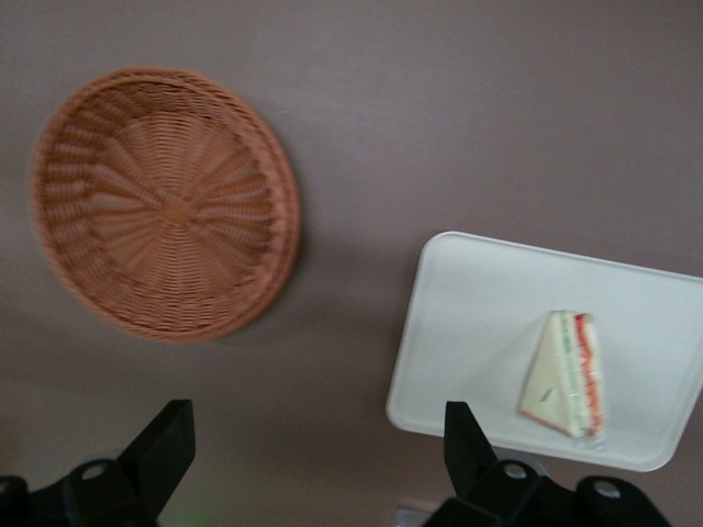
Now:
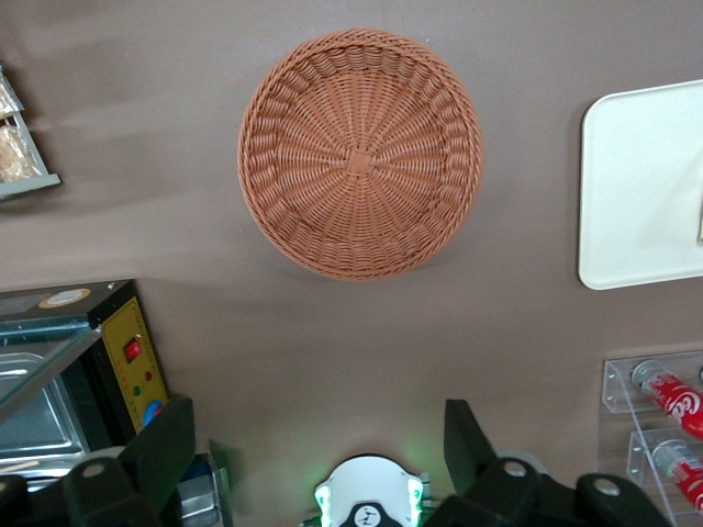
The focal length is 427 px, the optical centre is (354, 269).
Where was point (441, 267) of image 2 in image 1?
[244, 349]
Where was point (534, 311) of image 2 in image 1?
[334, 429]
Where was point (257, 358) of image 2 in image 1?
[18, 382]
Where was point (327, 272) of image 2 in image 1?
[101, 315]
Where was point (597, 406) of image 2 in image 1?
out of view
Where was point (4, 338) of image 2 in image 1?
out of view
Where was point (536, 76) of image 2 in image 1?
[387, 187]
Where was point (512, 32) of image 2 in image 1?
[372, 135]
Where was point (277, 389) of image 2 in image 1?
[31, 424]
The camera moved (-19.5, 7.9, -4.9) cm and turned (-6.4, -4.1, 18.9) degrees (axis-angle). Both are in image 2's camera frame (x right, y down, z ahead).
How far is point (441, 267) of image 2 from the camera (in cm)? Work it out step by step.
In image 1: (244, 349)
Lens distortion: small
Corrected for the turn = (244, 349) rotated by (6.4, 4.1, -18.9) degrees = (300, 326)
Shift in x = 300 - 441 = -141 px
Pixels from centre = 300 - 354 = -54 px
Depth = (focal length × move right - pixels from centre × move ahead) / shift = (427 × (-19.5) - (-54) × (-4.9)) / (-141) = (-8326.5 - 264.6) / (-141) = -8591.1 / (-141) = 60.9 cm
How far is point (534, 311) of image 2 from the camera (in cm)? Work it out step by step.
In image 1: (334, 429)
Lens distortion: small
Corrected for the turn = (334, 429) rotated by (6.4, 4.1, -18.9) degrees = (408, 371)
Shift in x = 408 - 534 = -126 px
Pixels from centre = 408 - 354 = 54 px
Depth = (focal length × move right - pixels from centre × move ahead) / shift = (427 × (-19.5) - 54 × (-4.9)) / (-126) = (-8326.5 - (-264.6)) / (-126) = -8061.9 / (-126) = 64.0 cm
